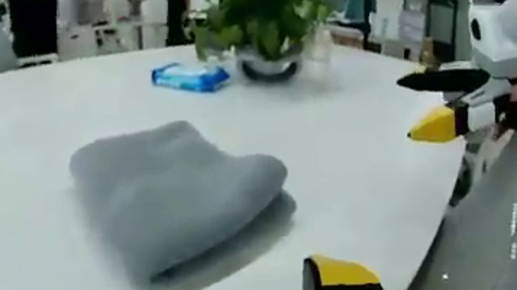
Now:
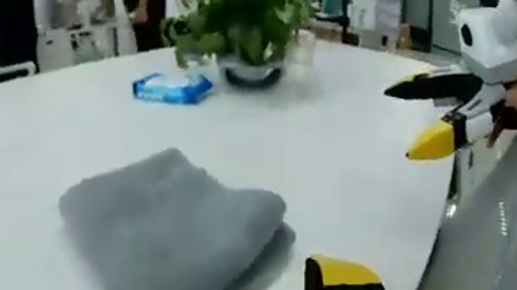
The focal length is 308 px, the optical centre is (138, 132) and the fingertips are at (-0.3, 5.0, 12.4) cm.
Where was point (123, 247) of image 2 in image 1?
[126, 200]
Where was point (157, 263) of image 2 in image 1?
[156, 215]
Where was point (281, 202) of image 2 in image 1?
[283, 167]
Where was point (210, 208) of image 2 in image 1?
[213, 170]
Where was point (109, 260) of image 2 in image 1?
[110, 211]
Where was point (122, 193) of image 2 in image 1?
[130, 154]
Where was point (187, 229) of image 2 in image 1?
[189, 187]
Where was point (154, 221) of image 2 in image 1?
[158, 178]
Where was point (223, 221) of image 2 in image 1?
[224, 182]
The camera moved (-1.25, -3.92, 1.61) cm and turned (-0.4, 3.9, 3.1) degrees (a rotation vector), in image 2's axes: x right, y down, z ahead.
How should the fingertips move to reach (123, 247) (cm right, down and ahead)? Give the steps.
Match in image 1: (126, 200)
Lens distortion: too large to triangulate
Depth ~ 24.7 cm
Right of the camera ~ -1.2 cm
Down from the camera ~ 9.6 cm
Offset = (right, down, depth) - fingertips = (-1.2, 9.6, 24.7) - (-0.3, 5.0, 12.4) = (-0.9, 4.6, 12.3) cm
Between the fingers? no
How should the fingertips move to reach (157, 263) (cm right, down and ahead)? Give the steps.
Match in image 1: (156, 215)
Lens distortion: too large to triangulate
Depth ~ 22.8 cm
Right of the camera ~ 1.5 cm
Down from the camera ~ 10.3 cm
Offset = (right, down, depth) - fingertips = (1.5, 10.3, 22.8) - (-0.3, 5.0, 12.4) = (1.8, 5.3, 10.4) cm
Between the fingers? no
